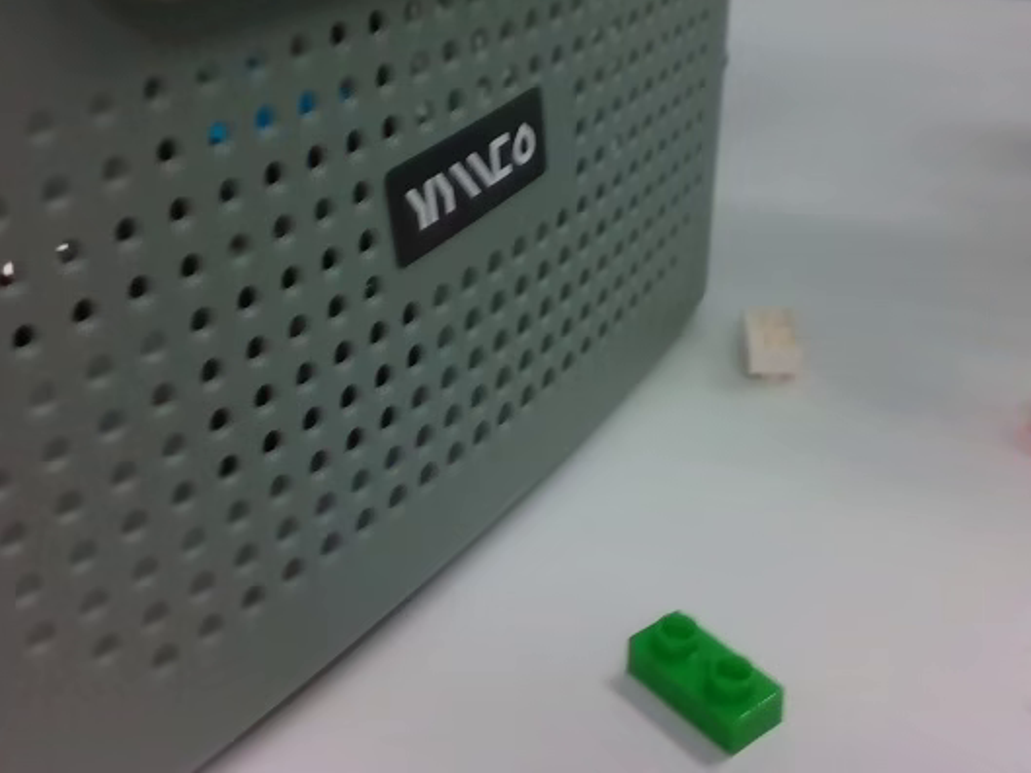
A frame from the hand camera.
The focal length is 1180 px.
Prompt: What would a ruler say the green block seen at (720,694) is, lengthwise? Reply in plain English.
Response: Around 33 millimetres long.

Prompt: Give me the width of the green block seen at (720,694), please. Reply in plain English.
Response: The green block seen at (720,694): about 17 millimetres.

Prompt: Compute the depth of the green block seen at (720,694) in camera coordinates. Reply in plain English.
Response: The camera is 247 millimetres from the green block seen at (720,694).

